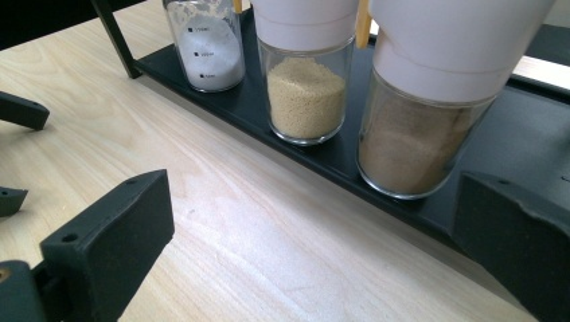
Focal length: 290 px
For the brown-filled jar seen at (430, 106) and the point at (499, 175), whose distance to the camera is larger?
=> Between the brown-filled jar seen at (430, 106) and the point at (499, 175), the greater distance from the camera belongs to the point at (499, 175).
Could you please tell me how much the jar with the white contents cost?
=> I'm sorry, but the photo doesn't show what that jar cost.
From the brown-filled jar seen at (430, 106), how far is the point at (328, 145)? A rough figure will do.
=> The 3D distance between the brown-filled jar seen at (430, 106) and the point at (328, 145) comes to 87 mm.
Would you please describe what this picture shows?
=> Three clear containers holding white, tan and brown contents stand in a row on a dark rack, with black gripper parts visible at the photo's edges.
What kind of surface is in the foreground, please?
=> A light, wood-grained surface
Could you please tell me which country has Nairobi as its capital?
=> Kenya
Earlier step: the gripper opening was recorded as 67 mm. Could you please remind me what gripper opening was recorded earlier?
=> 67 mm
